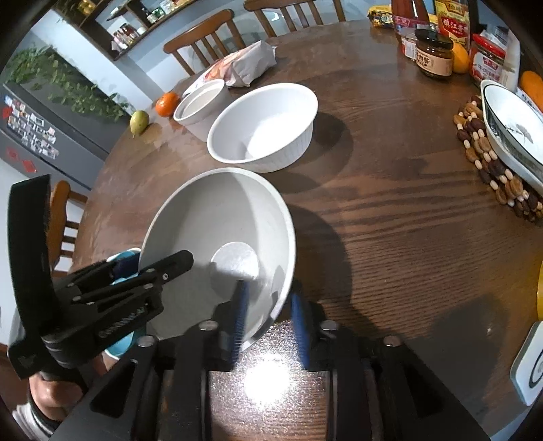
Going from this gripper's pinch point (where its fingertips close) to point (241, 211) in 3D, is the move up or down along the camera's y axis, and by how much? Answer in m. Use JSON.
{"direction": "up", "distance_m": 0.053}

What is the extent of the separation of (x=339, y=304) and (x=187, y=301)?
0.13 m

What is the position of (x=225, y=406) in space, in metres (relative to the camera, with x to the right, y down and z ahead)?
(-0.042, 0.165, 0.143)

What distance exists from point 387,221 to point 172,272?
17.6 centimetres

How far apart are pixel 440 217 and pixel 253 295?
0.559ft

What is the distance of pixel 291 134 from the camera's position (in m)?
0.21

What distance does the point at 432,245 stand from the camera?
0.421 ft

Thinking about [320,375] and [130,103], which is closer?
[320,375]

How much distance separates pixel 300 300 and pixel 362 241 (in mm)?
84

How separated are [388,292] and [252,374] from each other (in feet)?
0.42

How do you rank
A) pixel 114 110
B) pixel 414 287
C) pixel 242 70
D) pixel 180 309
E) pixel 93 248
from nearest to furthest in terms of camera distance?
pixel 414 287
pixel 180 309
pixel 242 70
pixel 93 248
pixel 114 110

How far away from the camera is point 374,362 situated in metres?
0.06

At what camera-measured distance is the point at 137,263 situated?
170mm

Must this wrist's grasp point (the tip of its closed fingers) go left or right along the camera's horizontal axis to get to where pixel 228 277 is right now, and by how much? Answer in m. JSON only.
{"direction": "left", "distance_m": 0.038}

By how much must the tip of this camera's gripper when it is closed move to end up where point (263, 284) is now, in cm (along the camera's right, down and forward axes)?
(-0.6, 0.5, 3.0)

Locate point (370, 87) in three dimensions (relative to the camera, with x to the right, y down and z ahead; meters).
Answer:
(0.133, -0.191, 0.204)

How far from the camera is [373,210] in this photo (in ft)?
0.52

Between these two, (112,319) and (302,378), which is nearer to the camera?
(112,319)

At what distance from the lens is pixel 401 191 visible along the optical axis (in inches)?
5.99

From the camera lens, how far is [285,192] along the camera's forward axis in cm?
19.8

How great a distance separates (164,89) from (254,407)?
5.754 ft

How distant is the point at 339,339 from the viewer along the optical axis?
0.234ft

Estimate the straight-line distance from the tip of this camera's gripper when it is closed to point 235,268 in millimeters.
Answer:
60

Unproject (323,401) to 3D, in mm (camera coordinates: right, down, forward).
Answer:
(42, 132, 119)

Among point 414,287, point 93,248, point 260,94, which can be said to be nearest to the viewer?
point 414,287

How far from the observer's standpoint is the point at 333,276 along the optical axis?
0.15 metres
